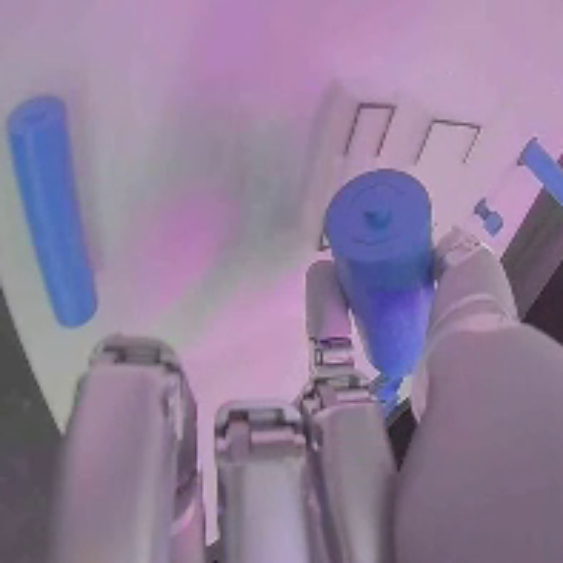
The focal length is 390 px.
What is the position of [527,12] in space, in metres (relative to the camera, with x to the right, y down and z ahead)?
(0.111, -0.116, 0.153)

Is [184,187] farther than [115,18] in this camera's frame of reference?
Yes

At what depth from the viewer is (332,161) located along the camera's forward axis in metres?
0.15

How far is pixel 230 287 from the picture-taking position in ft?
0.55

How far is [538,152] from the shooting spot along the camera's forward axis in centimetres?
21.6

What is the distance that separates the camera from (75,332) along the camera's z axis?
132mm

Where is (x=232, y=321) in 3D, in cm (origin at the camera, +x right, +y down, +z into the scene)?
(-2.2, 1.4, 18.0)

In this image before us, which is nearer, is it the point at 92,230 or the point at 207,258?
the point at 92,230

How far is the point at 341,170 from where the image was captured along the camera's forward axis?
159 millimetres

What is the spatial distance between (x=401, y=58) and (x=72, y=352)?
5.83 inches

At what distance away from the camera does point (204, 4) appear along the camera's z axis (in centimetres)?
9.7

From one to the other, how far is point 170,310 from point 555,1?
8.91 inches

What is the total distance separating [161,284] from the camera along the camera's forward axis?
14.4 centimetres

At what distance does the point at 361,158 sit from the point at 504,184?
15.8cm

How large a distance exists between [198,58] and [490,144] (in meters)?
0.18

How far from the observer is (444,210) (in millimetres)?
222

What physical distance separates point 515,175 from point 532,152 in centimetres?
3.8

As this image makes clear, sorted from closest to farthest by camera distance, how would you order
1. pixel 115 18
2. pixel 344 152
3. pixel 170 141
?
pixel 115 18 < pixel 170 141 < pixel 344 152

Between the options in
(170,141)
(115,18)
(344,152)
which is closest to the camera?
(115,18)

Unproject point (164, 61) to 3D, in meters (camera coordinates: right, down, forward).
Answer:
(-0.033, -0.046, 0.101)

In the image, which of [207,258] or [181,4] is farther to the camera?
[207,258]

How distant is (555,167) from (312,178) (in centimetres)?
17.3

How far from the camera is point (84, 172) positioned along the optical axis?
10.5cm
